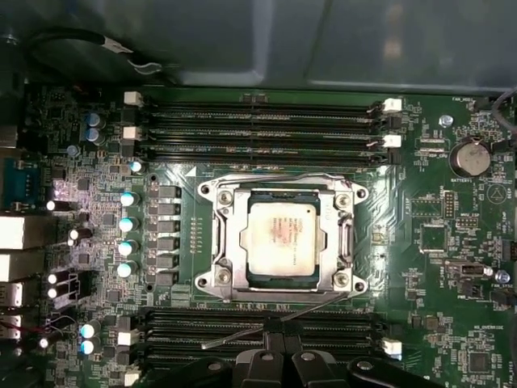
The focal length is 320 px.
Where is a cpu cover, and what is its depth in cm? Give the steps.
Location: (229, 243)
Endpoints: (213, 237), (353, 238)
Size in pixels = √((353 − 213)² + (238 − 237)²) = 140 px
True size ≈ 8.3 cm
Distance from the camera = focal length × true size ÷ size in pixels = 320 × 8.3 ÷ 140 = 19.0 cm
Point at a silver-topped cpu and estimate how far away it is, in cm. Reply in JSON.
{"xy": [280, 236], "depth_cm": 18.5}
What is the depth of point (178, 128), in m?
0.193
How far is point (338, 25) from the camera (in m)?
0.131
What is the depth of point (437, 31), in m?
0.132
